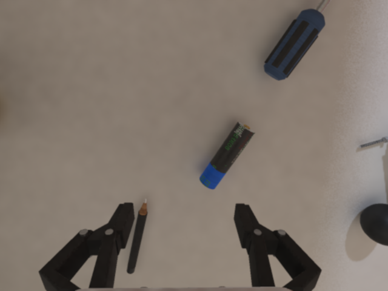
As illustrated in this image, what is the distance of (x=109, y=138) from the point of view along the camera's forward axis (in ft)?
0.625

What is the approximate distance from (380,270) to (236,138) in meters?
0.303

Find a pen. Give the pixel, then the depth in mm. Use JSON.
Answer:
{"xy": [137, 238], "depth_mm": 228}

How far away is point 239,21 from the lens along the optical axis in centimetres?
16.0

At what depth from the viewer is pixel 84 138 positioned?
0.189m

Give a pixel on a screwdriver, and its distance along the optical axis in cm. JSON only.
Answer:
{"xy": [296, 42], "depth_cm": 15.0}

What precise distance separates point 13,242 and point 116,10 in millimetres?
261

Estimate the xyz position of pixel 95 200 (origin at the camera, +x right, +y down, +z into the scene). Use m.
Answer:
(-0.101, 0.056, 0.216)

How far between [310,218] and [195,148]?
0.162 metres

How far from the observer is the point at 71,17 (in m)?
0.153

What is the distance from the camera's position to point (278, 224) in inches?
9.64

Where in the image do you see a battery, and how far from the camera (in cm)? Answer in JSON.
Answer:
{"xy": [227, 155], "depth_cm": 18.5}

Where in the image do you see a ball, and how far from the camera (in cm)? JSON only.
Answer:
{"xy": [376, 222], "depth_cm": 21.5}

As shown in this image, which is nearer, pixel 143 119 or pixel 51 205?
pixel 143 119

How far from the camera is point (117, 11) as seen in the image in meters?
0.153

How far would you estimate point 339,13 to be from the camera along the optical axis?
0.531 ft

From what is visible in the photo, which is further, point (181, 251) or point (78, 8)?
point (181, 251)

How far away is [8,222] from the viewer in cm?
22.1

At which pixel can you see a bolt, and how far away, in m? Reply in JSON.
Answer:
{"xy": [383, 140], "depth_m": 0.204}

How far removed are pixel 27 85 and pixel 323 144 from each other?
0.874 feet

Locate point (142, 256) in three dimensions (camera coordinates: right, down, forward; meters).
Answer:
(-0.061, 0.132, 0.252)
